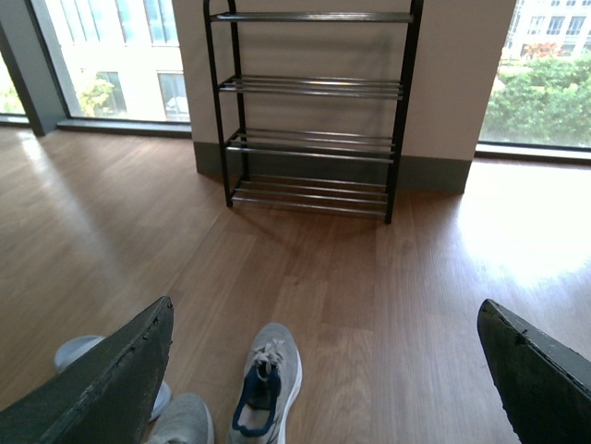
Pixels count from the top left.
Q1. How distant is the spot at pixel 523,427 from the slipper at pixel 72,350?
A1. 81 cm.

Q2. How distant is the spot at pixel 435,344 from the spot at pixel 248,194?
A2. 75 cm.

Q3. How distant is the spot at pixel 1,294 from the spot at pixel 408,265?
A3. 95 cm.

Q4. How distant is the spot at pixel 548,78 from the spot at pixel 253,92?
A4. 125 cm.

